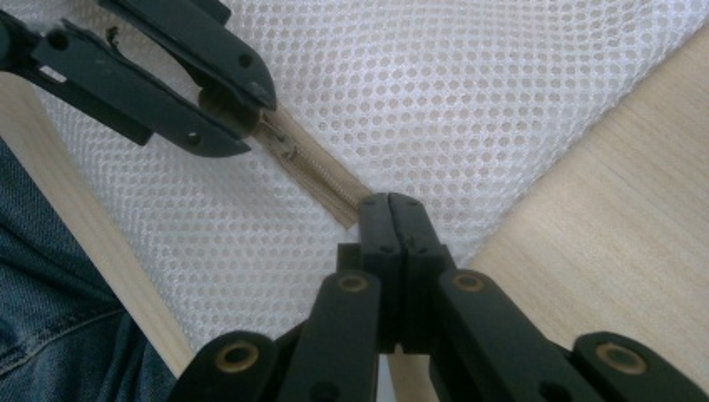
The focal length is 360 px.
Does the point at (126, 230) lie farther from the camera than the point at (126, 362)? No.
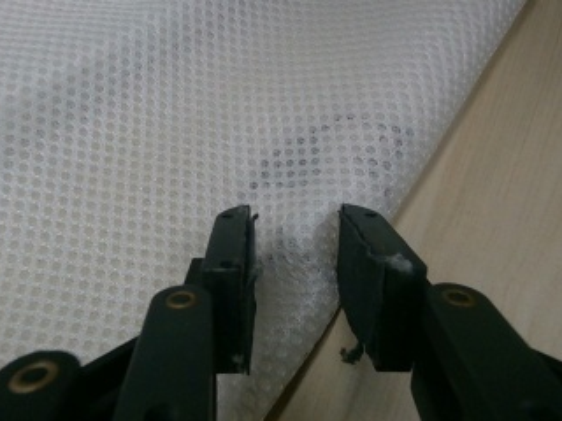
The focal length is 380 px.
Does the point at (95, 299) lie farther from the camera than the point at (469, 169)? No.
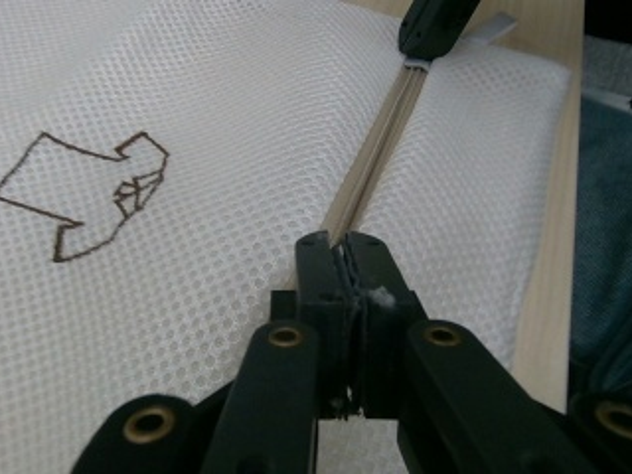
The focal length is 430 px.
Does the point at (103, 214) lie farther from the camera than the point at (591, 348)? No.
